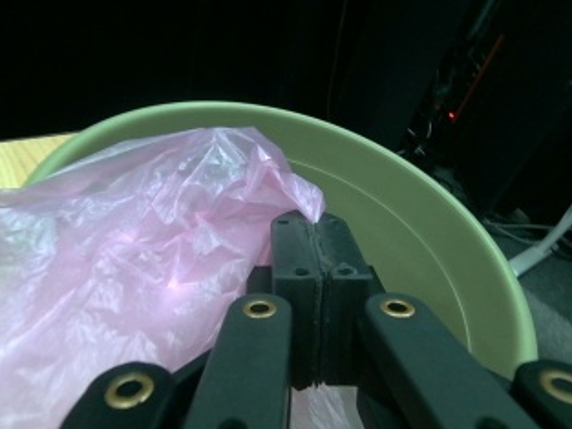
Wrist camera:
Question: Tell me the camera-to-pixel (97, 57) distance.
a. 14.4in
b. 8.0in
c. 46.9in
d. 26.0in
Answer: c. 46.9in

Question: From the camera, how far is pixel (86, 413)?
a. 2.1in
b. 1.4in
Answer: a. 2.1in

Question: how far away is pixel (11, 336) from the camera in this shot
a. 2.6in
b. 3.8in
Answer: b. 3.8in

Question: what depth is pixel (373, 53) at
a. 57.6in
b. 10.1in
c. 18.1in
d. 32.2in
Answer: a. 57.6in

